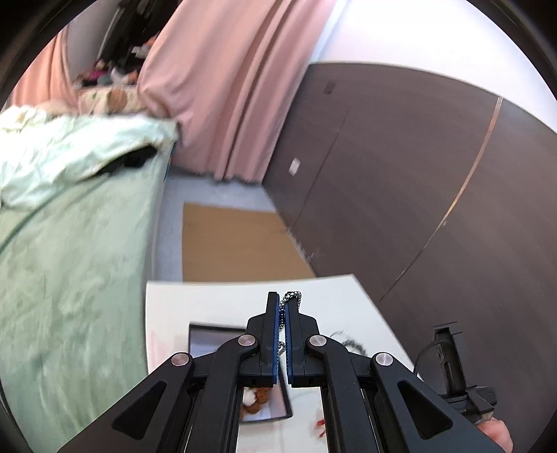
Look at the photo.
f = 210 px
**Can you see whether the spot at pixel column 315, row 226 or the spot at pixel column 132, row 163 is farther from the camera?**
spot at pixel column 315, row 226

**For my depth test, please say which of the spot at pixel column 438, row 137 and the spot at pixel column 281, row 118 is the farther object.**
spot at pixel column 281, row 118

**the depth at the spot at pixel column 435, row 147? (in millimeters) A rough figure will do. Digits only.**
583

**For this image, determine the depth of the spot at pixel column 189, row 336. (in millimeters) A rough figure will do. Digits only.**
206

**Please compute the straight-line distance between the spot at pixel column 189, row 336 and the spot at pixel column 315, row 226. (in millimeters) A rough figure will do. Digits only.**
1058

**Quick check: how far is the spot at pixel column 438, row 137 from the spot at pixel column 435, row 147? (in millimeters) A rough figure will do. Digits only.**
46

